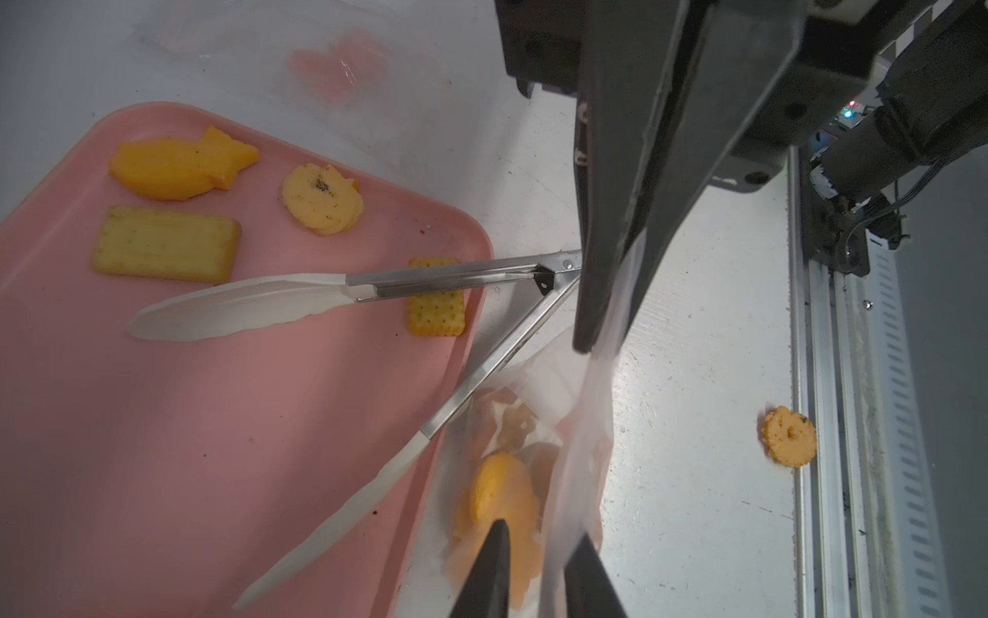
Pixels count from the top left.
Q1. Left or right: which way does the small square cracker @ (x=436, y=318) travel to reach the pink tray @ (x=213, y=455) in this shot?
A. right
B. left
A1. B

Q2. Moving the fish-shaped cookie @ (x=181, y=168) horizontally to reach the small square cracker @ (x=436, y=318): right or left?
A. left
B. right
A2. B

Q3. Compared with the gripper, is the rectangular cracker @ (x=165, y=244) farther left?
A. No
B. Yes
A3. B

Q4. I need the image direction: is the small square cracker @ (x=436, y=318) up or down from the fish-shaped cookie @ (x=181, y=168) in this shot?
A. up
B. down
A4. B

